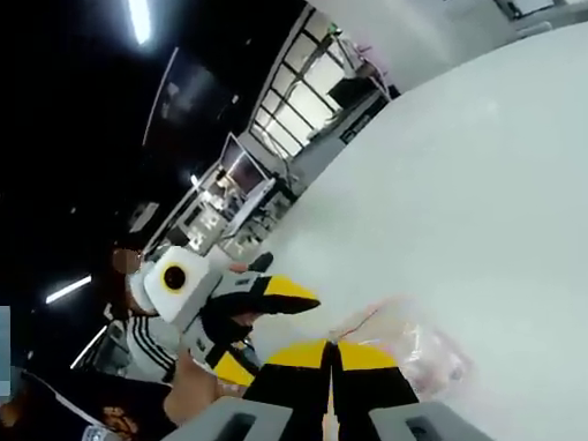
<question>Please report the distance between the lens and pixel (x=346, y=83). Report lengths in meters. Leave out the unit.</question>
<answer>3.220</answer>
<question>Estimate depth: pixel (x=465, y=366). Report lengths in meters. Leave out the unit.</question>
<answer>0.114</answer>
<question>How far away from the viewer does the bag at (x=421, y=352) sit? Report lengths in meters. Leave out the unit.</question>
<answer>0.150</answer>
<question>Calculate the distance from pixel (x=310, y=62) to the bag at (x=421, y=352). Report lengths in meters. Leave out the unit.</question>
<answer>4.543</answer>
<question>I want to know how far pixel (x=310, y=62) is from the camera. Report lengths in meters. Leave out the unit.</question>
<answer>3.652</answer>
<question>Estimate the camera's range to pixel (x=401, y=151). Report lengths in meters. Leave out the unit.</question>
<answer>0.505</answer>
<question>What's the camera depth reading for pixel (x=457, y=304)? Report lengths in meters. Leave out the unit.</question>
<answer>0.158</answer>
